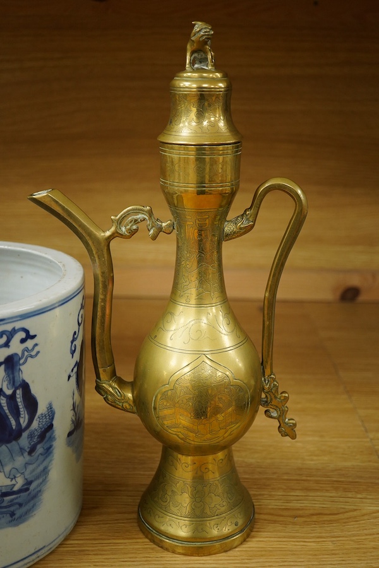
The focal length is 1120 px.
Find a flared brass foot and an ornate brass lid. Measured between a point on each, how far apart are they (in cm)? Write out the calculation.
Flared brass foot: pixel (196, 505), depth ≈ 87.0 cm
Ornate brass lid: pixel (201, 98), depth ≈ 80.8 cm
Gap across the image ≈ 30.6 cm
Depth gap = 87.0 - 80.8 = 6.2 cm
Distance = sqrt(gap across the image^2 + depth gap^2) = sqrt(30.6^2 + 6.2^2) = 31.2 cm
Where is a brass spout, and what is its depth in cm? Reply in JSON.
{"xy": [102, 280], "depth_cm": 86.2}
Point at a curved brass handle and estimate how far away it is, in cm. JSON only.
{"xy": [271, 287], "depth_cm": 87.5}
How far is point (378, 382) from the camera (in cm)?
114.2
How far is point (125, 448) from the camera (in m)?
1.011
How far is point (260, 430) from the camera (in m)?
1.050
